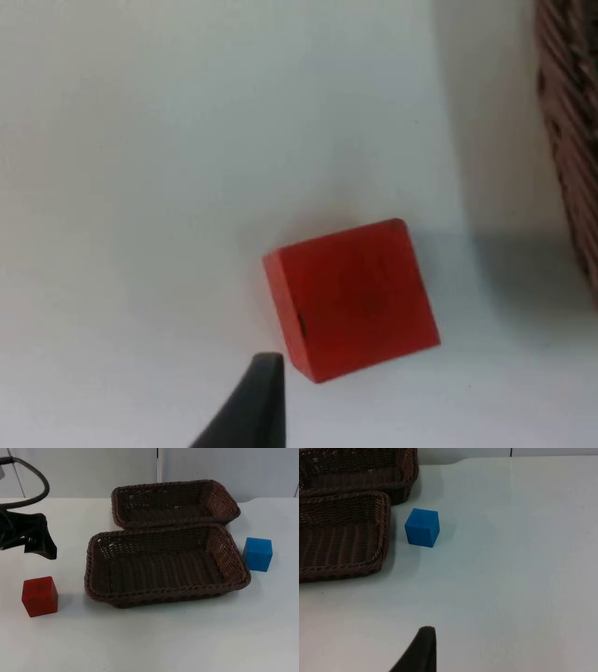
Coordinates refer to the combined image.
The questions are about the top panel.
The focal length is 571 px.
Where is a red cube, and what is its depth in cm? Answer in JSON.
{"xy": [350, 299], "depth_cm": 20.2}
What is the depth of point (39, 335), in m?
0.228
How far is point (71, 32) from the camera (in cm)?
24.6
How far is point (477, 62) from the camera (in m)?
0.278
